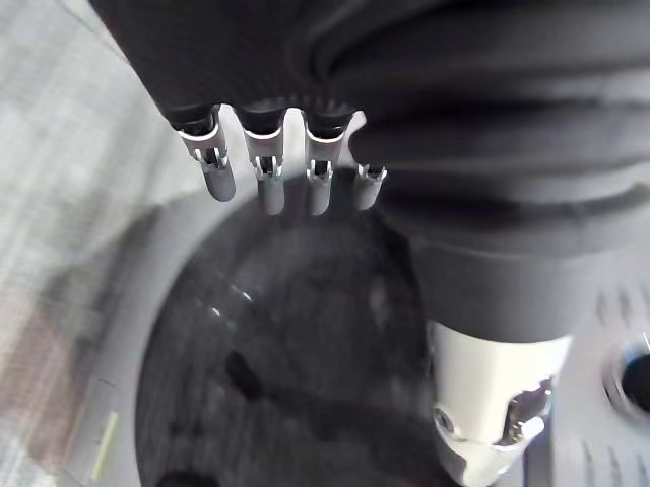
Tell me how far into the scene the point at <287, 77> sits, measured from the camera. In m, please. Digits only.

0.066

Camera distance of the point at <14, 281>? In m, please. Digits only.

0.470

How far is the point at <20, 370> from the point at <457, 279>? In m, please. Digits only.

0.670

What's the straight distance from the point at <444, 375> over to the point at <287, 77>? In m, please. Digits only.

0.082

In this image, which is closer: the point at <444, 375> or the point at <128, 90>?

point at <444, 375>

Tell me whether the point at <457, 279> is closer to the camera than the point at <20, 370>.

Yes.

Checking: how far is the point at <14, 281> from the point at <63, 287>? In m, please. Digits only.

0.062

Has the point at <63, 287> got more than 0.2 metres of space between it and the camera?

Yes.

